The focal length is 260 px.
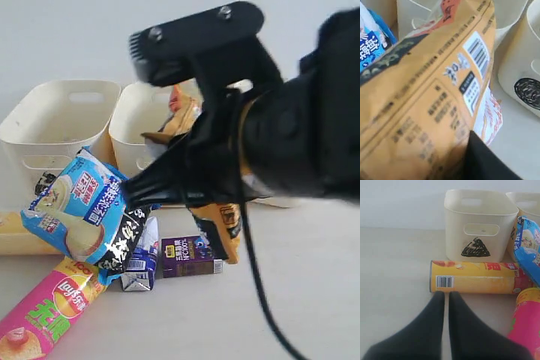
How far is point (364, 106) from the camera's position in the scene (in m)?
0.066

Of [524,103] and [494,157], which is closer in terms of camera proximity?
[494,157]

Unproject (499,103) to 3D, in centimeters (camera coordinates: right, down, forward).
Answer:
(8.1, 2.3, 43.8)

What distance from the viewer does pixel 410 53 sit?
0.087 meters

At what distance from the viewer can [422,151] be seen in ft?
0.247

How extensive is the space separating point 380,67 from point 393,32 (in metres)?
0.396

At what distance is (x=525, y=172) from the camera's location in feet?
1.267

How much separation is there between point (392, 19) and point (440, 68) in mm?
378

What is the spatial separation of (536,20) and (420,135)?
1.583 ft

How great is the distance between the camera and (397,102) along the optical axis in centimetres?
7.3

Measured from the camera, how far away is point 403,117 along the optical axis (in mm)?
72

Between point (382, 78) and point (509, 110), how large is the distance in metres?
0.380

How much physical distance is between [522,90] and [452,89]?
1.136 feet

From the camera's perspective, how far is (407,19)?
0.357 metres

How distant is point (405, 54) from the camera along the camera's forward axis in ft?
0.282

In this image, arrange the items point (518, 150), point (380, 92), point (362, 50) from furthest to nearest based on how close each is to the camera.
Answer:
point (518, 150) > point (362, 50) > point (380, 92)

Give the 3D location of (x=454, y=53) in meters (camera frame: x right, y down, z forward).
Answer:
(0.002, -0.014, 0.097)

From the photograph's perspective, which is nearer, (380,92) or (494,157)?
(380,92)

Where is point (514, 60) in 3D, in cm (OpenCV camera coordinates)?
(9.3, -4.4, 39.0)

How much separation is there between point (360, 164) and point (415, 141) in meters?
0.016

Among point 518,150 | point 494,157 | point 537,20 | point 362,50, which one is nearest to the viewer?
point 494,157

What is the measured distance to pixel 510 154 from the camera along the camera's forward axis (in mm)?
396
